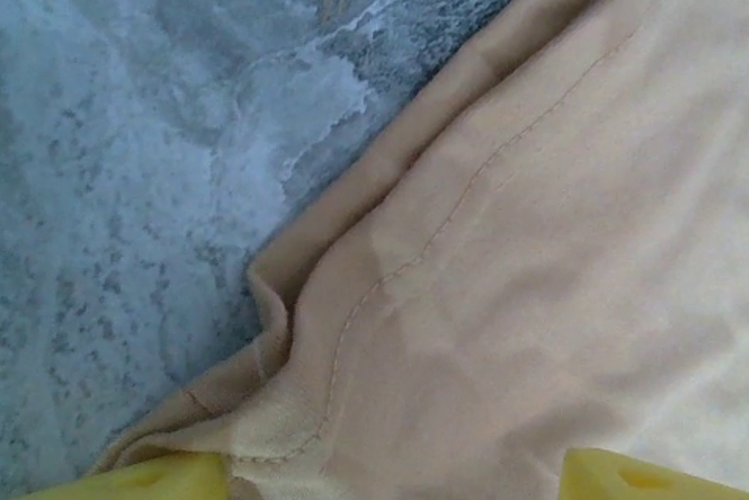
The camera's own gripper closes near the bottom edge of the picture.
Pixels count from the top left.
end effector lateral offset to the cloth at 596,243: 4 cm right
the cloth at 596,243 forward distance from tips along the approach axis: 5 cm
